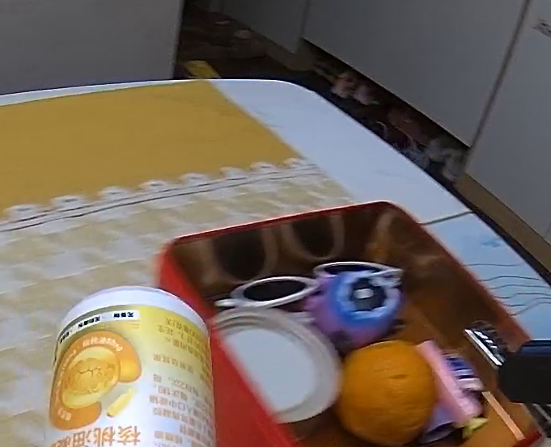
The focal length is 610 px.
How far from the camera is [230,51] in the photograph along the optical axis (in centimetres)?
279.7

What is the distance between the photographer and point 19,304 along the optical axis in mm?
329

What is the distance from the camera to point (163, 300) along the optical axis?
0.506 ft

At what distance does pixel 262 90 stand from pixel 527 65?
1.617 metres

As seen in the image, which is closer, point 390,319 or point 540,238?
point 390,319

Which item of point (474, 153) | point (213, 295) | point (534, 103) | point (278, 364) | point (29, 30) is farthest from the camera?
point (474, 153)

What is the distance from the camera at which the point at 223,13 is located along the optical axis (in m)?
3.136

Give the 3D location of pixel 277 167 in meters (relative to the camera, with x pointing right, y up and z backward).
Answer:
(0.002, 0.049, -0.529)

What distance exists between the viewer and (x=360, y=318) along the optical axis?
0.324 meters

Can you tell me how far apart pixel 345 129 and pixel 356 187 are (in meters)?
0.116

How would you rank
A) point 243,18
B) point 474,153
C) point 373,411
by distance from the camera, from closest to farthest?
point 373,411 < point 474,153 < point 243,18

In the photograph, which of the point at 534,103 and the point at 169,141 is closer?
the point at 169,141

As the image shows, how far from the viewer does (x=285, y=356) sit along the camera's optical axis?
316 millimetres

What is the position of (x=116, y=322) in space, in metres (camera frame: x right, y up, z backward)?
(-0.039, -0.024, -0.144)

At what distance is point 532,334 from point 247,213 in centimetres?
24.7

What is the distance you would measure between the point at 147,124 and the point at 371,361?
33.1cm

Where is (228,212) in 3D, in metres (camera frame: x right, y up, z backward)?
(-0.035, 0.008, -0.455)

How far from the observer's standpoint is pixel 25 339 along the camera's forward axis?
1.017 ft

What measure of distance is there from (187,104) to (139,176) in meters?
0.146

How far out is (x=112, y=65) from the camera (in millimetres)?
1353

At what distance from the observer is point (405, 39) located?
232.1cm

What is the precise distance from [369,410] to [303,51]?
2684 mm

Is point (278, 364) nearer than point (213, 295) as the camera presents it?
Yes
